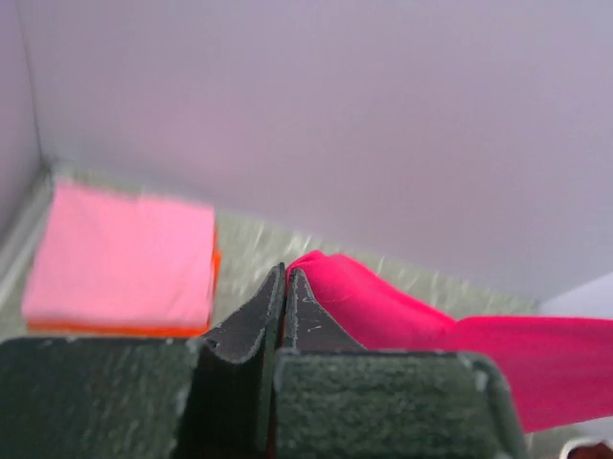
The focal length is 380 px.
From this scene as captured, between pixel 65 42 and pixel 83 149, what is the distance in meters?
0.186

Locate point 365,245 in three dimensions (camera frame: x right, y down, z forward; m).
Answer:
(0.130, 0.029, 0.808)

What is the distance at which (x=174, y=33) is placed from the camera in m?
0.467

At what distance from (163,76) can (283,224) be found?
1.152 ft

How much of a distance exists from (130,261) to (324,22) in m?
0.438

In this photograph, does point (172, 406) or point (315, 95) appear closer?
point (172, 406)

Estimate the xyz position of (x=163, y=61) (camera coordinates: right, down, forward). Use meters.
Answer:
(-0.190, -0.228, 0.497)

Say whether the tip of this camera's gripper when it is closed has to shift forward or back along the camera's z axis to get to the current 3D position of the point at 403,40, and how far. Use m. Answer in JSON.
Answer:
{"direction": "forward", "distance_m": 0.316}

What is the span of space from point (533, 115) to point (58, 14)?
64.9 cm

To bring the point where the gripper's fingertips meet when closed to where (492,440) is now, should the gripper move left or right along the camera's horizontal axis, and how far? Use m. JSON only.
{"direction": "right", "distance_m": 0.020}

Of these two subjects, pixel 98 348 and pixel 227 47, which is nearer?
pixel 98 348

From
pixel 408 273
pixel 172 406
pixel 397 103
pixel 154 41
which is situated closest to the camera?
pixel 172 406

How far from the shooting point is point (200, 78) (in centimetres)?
51.6

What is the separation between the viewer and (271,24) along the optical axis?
45.5cm

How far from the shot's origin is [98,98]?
543mm

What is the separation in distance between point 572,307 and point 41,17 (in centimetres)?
118.6

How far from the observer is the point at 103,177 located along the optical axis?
0.668 meters

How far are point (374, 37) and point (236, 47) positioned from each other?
0.175 metres

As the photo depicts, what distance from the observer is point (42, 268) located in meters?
0.524

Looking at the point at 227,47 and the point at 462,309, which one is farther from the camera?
the point at 462,309

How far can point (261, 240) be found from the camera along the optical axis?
76.0cm

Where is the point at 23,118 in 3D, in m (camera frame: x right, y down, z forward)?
(-0.402, -0.163, 0.528)

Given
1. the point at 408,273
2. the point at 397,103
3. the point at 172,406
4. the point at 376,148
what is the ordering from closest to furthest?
the point at 172,406 < the point at 397,103 < the point at 376,148 < the point at 408,273

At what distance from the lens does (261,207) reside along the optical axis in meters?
0.719

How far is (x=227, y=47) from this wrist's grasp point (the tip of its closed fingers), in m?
0.428

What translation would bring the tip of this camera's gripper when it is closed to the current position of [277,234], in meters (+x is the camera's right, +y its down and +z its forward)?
(-0.052, -0.012, 0.631)

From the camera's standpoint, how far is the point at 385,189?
2.216 ft
